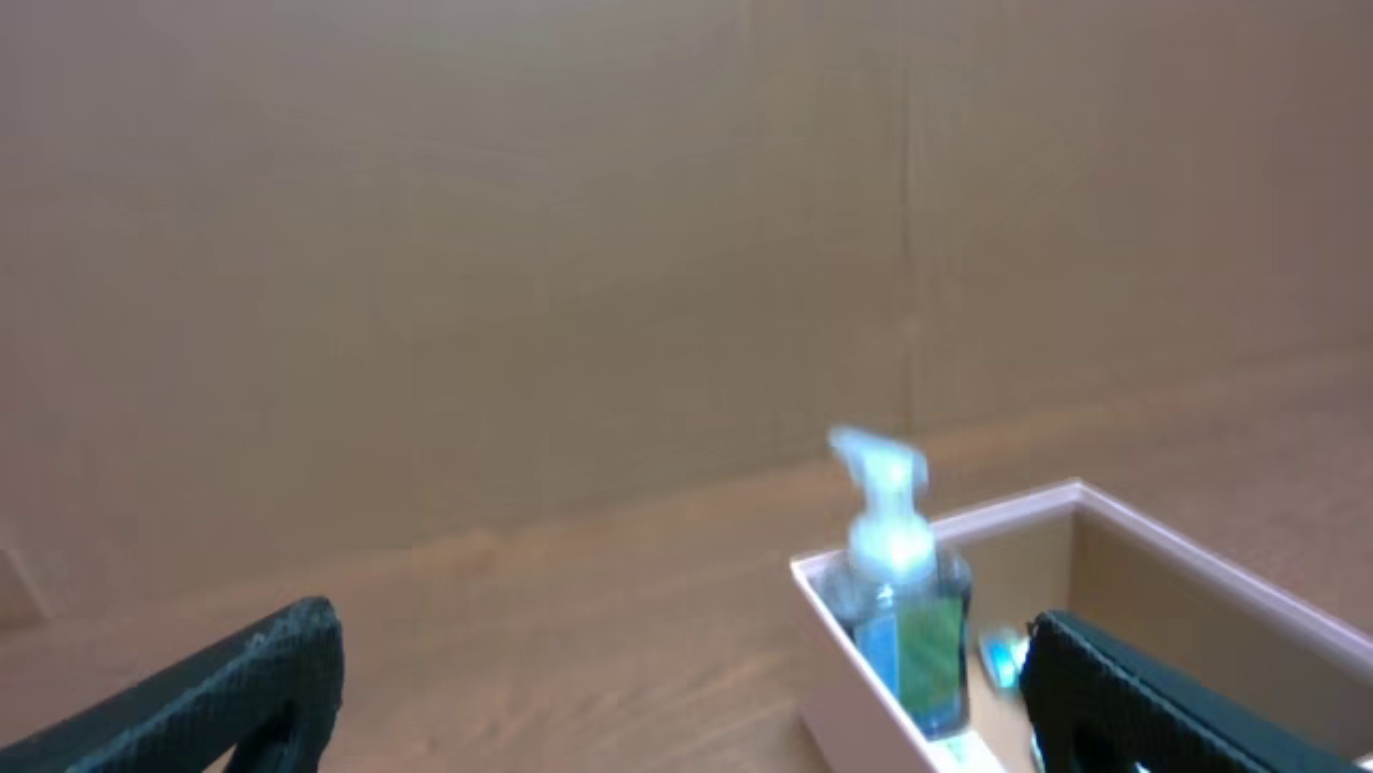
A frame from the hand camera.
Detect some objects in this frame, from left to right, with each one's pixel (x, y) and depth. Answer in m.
1. clear pump bottle: [902, 600], 0.331 m
2. pink cardboard box: [1073, 546], 0.412 m

